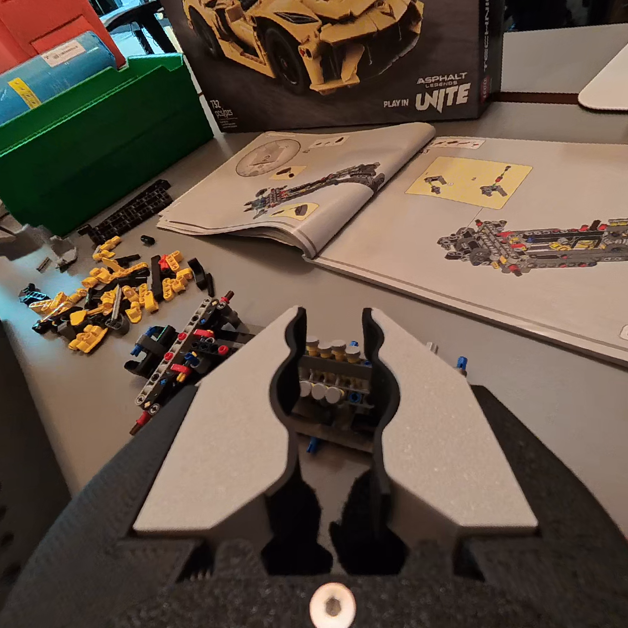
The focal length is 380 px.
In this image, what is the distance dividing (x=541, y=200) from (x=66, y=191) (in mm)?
534

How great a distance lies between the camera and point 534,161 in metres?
0.300

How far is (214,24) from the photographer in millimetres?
483

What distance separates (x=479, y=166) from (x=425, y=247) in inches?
4.17

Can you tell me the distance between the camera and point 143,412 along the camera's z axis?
9.53 inches

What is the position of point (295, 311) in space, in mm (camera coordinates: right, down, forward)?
(-6, 0, 131)

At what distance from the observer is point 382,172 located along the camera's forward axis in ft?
1.113

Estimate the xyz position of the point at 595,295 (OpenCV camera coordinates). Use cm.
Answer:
(15.8, -0.9, 20.0)

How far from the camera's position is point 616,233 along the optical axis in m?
0.225

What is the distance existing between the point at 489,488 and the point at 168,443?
6.5cm

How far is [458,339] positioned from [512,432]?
5.72 inches

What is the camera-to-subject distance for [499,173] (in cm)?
30.4

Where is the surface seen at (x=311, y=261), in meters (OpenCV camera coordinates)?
(0.000, -0.040, 0.311)

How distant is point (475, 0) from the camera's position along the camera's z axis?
32.3 cm

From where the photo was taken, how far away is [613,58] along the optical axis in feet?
1.209

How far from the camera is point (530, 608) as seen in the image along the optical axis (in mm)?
44
